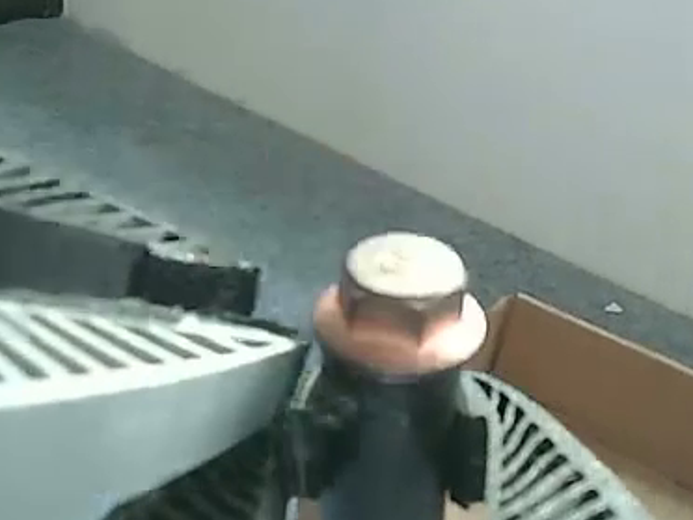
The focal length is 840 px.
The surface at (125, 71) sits 0.696 metres from the camera.
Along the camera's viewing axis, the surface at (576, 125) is 0.483 metres out.
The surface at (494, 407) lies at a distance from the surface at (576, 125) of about 0.401 metres.
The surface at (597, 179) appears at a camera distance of 0.484 metres.
